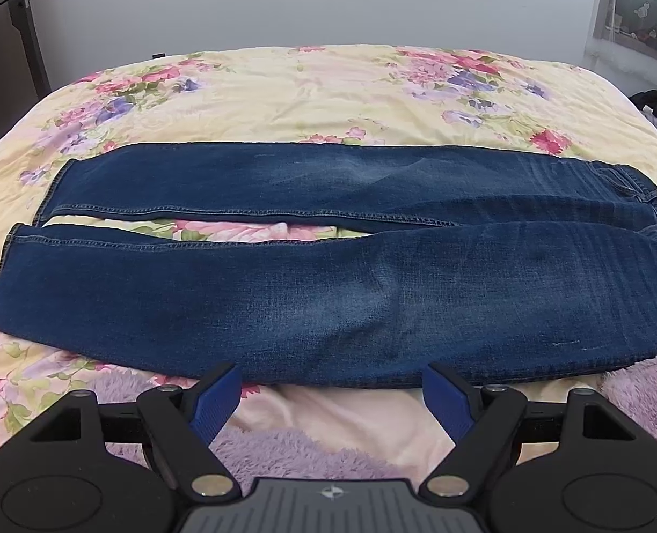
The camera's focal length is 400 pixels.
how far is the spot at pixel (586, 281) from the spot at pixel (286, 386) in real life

Approximately 13.7 inches.

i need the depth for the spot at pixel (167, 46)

Approximately 73.6 inches.

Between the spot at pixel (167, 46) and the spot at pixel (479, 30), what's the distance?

Approximately 67.9 inches.

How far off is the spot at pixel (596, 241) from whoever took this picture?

Approximately 16.3 inches.

